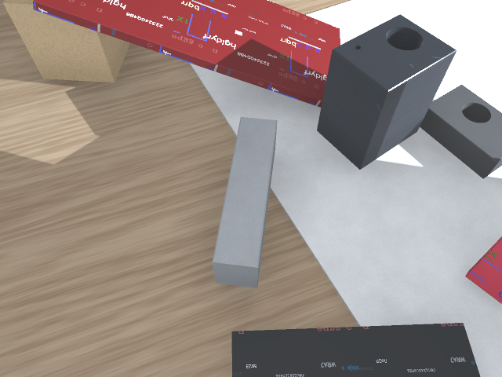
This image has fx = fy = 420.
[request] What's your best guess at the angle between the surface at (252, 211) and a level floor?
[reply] 0 deg
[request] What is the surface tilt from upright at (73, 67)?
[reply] 0 deg
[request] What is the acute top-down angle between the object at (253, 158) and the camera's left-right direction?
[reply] 83 deg
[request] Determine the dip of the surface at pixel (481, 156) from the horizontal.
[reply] 89 deg
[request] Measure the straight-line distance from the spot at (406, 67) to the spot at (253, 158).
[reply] 4.1 in
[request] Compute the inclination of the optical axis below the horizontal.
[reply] 56 deg
